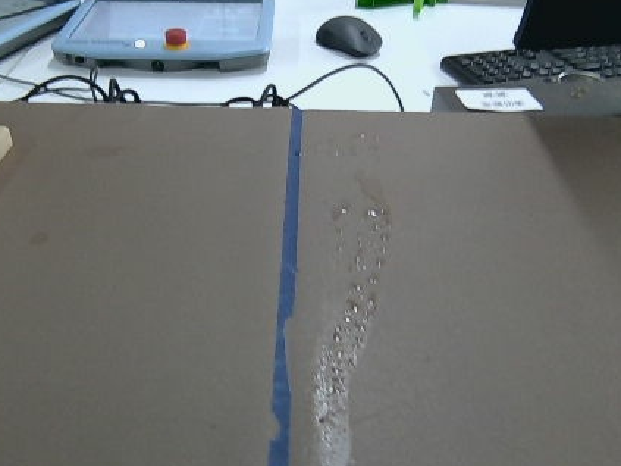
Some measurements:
The difference in camera distance, the spot at x=264, y=188 minus the spot at x=12, y=437, is 18.0 cm.
The spot at x=77, y=30 is more remote from the camera than the spot at x=394, y=421 by 59.4 cm.
Of the spot at x=323, y=363 and the spot at x=545, y=205, the one nearer the lens is the spot at x=323, y=363.
Along the camera's viewing axis, the spot at x=244, y=55 is 89.9 cm out.
The vector from the spot at x=264, y=188 to the spot at x=12, y=437 has a length of 25.1 cm.
The straight-line distance between the spot at x=77, y=30 and the spot at x=323, y=363 is 74.9 cm.
